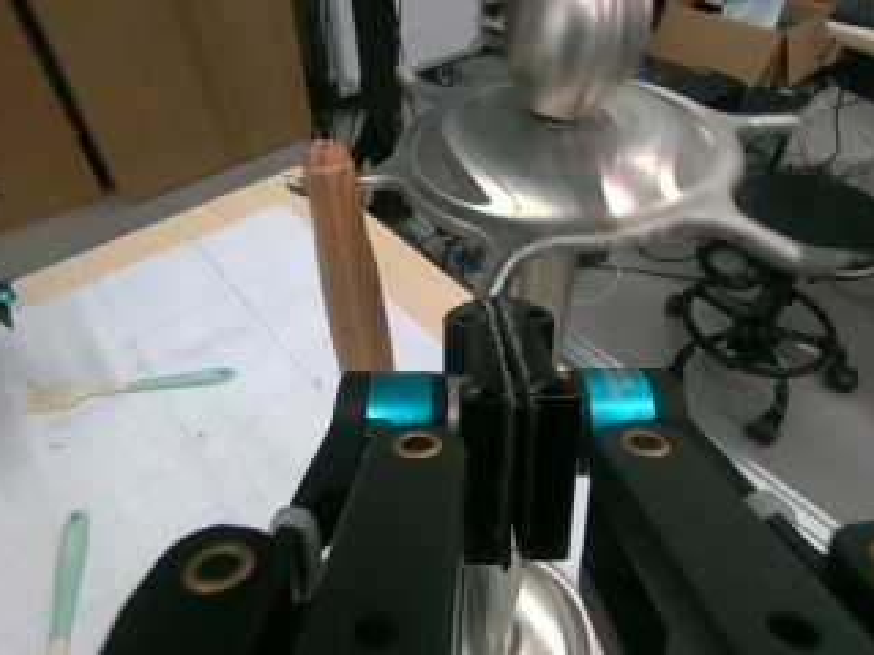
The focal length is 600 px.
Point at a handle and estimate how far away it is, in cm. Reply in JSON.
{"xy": [348, 274], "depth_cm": 15.6}
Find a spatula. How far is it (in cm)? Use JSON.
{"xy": [58, 394], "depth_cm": 59.8}
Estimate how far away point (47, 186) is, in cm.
186.3
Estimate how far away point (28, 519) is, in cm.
50.4
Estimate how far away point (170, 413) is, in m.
0.578
